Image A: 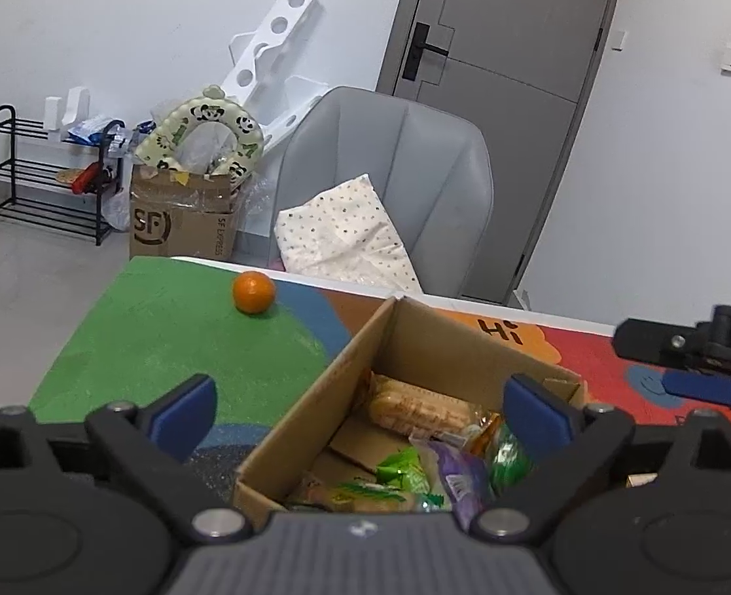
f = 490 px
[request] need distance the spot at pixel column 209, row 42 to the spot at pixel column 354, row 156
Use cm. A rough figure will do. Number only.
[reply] 108
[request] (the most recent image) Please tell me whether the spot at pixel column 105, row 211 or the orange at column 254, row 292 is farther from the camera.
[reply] spot at pixel column 105, row 211
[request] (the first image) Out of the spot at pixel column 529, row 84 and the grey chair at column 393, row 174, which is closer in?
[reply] grey chair at column 393, row 174
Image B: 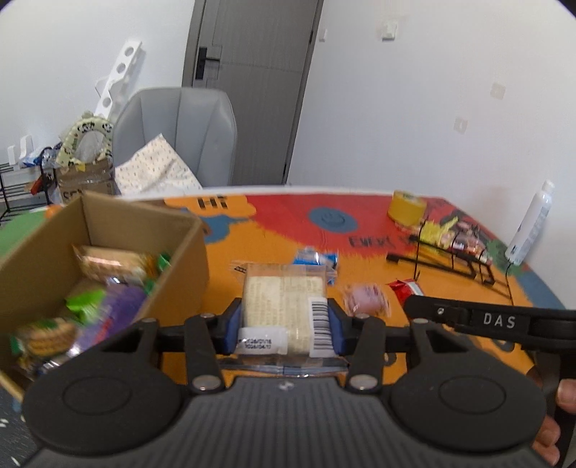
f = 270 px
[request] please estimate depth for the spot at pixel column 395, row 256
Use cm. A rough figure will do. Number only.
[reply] 41
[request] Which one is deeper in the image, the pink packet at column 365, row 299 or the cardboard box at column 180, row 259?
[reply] pink packet
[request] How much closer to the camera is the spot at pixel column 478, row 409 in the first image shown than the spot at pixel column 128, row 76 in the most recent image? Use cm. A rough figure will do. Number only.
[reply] 91
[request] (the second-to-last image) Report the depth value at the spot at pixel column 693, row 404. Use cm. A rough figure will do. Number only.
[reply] 53
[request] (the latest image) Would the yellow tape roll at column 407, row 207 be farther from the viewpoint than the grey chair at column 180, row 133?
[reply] no
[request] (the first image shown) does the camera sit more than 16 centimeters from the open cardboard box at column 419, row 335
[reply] yes
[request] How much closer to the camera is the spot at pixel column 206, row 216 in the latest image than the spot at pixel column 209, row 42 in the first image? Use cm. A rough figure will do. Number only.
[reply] 123
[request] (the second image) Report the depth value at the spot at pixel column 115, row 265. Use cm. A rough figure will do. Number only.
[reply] 24
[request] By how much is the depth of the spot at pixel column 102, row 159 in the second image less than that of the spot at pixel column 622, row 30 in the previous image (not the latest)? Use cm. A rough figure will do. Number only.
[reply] 28
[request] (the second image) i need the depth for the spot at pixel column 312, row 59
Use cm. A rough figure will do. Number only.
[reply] 163
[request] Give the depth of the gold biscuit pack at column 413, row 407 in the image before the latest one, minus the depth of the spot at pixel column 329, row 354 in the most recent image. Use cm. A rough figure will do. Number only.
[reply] 22
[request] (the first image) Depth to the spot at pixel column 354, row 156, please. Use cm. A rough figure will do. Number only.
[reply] 108
